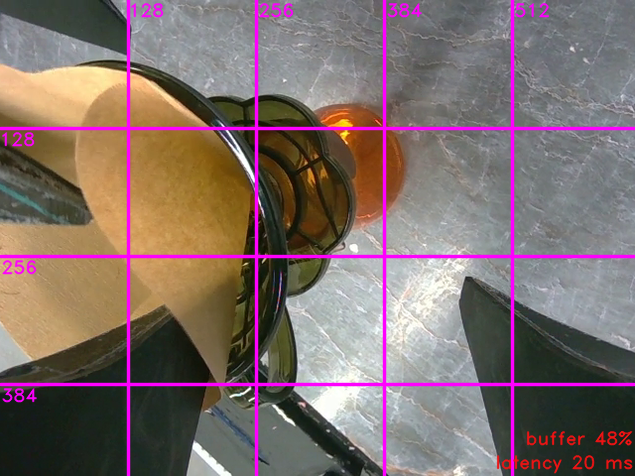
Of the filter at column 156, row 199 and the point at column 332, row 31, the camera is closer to the filter at column 156, row 199.
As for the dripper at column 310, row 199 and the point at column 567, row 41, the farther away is the point at column 567, row 41.
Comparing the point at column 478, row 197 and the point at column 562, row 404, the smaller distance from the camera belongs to the point at column 562, row 404.
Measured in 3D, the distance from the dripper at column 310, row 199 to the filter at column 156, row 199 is 87 mm.
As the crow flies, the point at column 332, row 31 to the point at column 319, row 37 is 10 mm.
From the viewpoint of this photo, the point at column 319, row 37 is 301 mm away.
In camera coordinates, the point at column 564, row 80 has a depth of 248 mm.
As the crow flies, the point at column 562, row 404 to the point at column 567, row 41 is 243 mm.
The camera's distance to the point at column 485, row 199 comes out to 284 mm.
